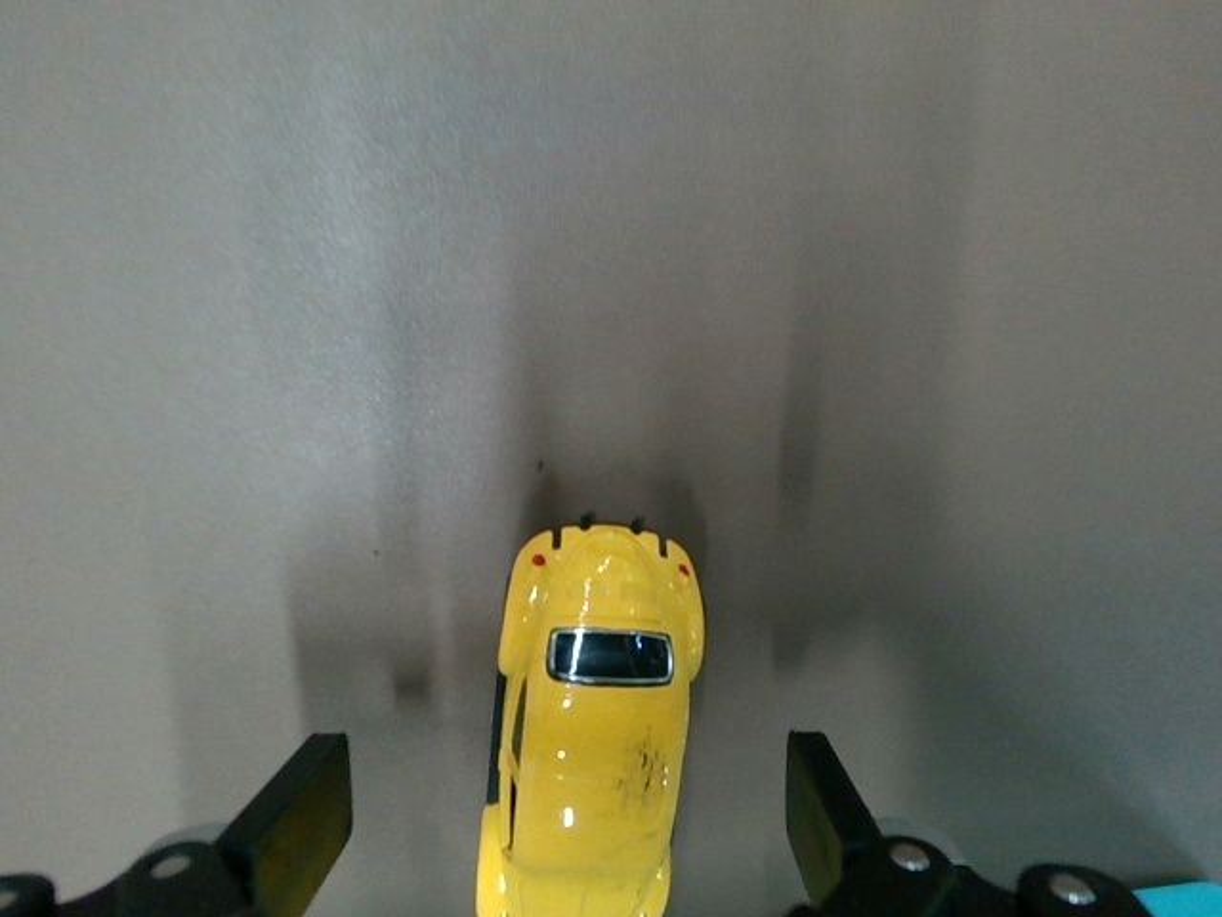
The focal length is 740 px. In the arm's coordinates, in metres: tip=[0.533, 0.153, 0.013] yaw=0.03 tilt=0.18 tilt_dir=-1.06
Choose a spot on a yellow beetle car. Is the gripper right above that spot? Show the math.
Yellow beetle car: pixel (600, 654)
Where the gripper would land: (570, 746)
Offset right in the image ≈ 0.007 m
Offset up in the image ≈ 0.028 m
Image right, in the arm's axes = (cos(yaw), sin(yaw)) = (cos(0.03), sin(0.03)) = (1.000, 0.030)
Image up, in the arm's axes = (-sin(yaw), cos(yaw)) = (-0.030, 1.000)
Move = offset right × image right + offset up × image up = 0.007 × (1.000, 0.030) + 0.028 × (-0.030, 1.000) = (0.006, 0.028) m
Goal = tip + move = (0.533, 0.153) + (0.006, 0.028) = (0.539, 0.181) m
Length of the move = √(0.006² + 0.028²) = 0.029 m
Lined up (within 0.02 m)? 0.029 ≥ 0.02, so no
